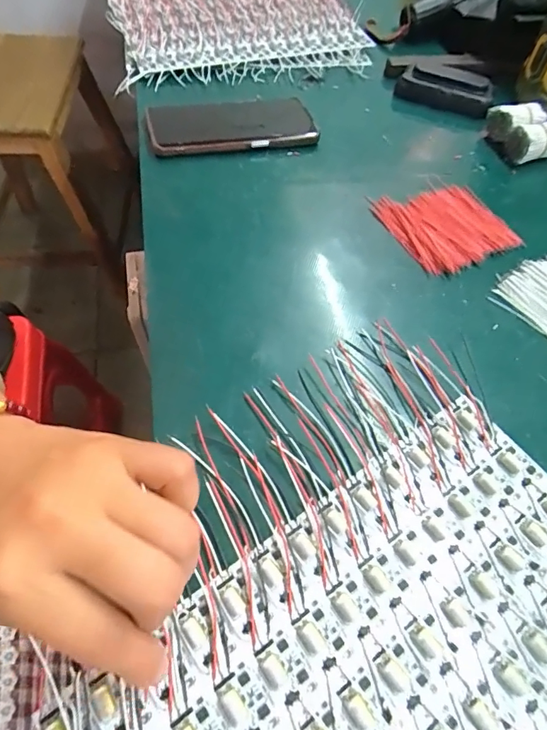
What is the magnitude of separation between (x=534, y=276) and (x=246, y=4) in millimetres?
499

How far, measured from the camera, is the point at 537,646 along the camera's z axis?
0.227m

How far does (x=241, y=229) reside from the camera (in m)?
0.390

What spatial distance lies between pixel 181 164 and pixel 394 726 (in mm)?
437

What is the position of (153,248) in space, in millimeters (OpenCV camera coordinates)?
(-95, -92, 363)

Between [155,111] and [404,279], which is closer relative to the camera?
[404,279]

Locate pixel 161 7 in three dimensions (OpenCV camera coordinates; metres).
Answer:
(-0.137, -0.436, 0.557)

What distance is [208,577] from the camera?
234 mm

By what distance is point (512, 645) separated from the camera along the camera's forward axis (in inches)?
9.04

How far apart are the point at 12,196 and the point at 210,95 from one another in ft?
3.251

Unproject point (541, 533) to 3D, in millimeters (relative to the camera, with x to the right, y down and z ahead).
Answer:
(151, 95, 257)

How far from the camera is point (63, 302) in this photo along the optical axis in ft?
4.253

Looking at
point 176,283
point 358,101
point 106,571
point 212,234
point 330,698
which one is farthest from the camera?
point 358,101

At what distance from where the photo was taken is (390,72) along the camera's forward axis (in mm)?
528

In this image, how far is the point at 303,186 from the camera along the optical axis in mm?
422

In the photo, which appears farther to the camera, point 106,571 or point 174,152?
point 174,152

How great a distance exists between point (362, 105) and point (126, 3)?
31.4 cm

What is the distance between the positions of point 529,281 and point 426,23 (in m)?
0.406

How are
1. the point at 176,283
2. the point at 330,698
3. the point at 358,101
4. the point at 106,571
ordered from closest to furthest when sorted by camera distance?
the point at 106,571 → the point at 330,698 → the point at 176,283 → the point at 358,101

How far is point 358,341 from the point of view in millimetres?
329

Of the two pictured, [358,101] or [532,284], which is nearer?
[532,284]

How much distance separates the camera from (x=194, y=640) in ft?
0.708

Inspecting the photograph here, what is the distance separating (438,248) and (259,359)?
18.9 cm
